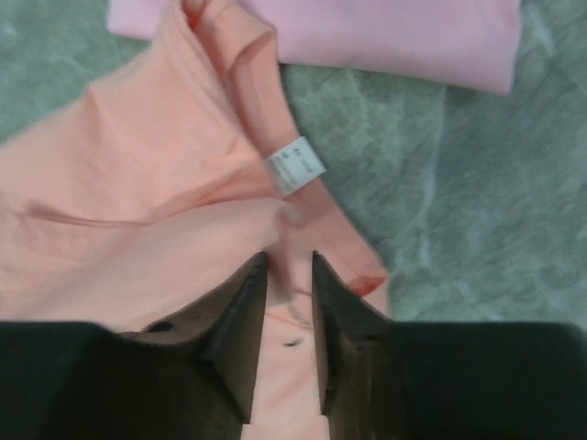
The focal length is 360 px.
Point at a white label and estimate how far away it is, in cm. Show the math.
Location: (296, 165)
Edges: (283, 148), (305, 184)
Size in the image = √((305 − 283)² + (184 − 148)²) = 42 px
True size ≈ 2.5 cm
Depth = focal length × true size ÷ size in the image = 360 × 2.5 ÷ 42 = 21.4 cm
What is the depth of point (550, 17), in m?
0.205
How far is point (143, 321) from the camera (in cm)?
18.9
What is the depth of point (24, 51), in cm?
21.8
